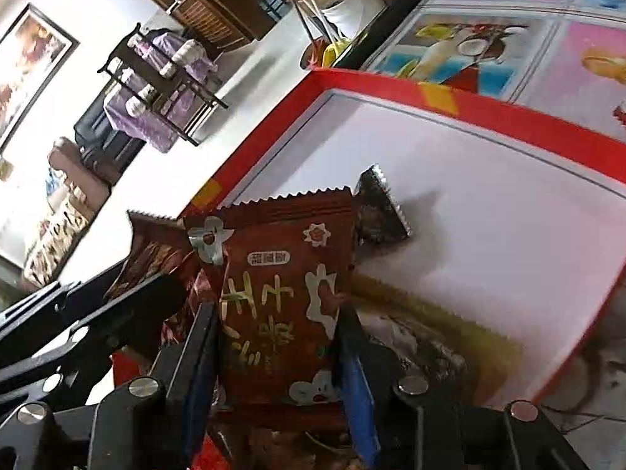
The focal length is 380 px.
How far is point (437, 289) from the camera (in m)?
0.146
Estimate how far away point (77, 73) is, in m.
4.134
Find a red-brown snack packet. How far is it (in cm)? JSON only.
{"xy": [280, 252], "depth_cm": 11.2}
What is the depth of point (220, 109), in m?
3.010
